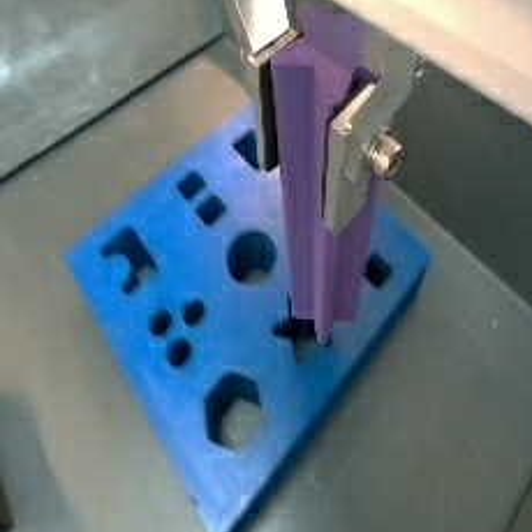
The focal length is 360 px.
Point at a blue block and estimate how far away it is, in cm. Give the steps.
Pixel: (186, 283)
Endpoints: (100, 223), (334, 401)
Span in the image = sqrt((334 - 100)^2 + (401 - 223)^2) = 294 px
True span: about 23.6 cm
Distance = focal length * true span / span in the image = 360 * 23.6 / 294 = 28.9 cm
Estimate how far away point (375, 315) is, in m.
0.280
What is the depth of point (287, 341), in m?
0.273
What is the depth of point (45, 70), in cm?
43.8
